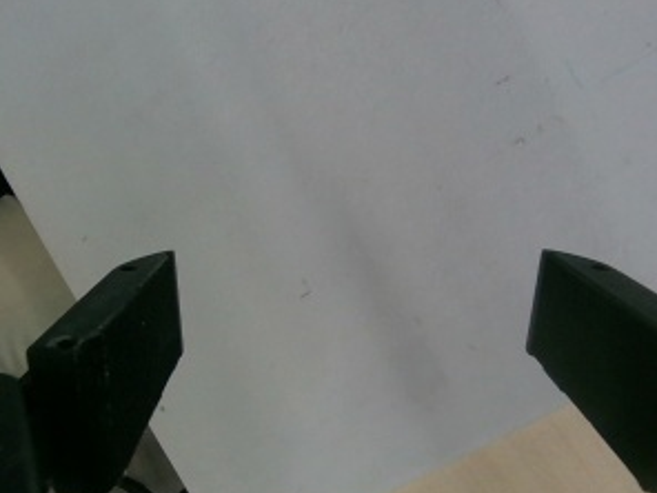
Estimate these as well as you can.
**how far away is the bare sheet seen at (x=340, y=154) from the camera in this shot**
Roughly 8.6 inches.

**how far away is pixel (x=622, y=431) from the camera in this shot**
Roughly 3.1 inches.

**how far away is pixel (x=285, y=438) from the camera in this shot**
Roughly 9.0 inches.

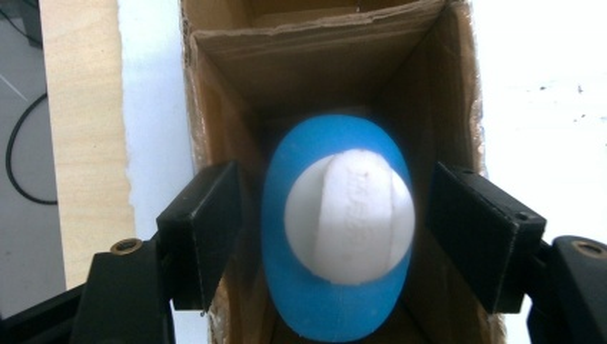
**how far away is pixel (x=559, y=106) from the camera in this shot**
Roughly 10.5 inches.

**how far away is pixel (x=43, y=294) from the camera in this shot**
Roughly 38.3 inches.

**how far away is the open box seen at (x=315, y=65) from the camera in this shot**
Roughly 5.7 inches.

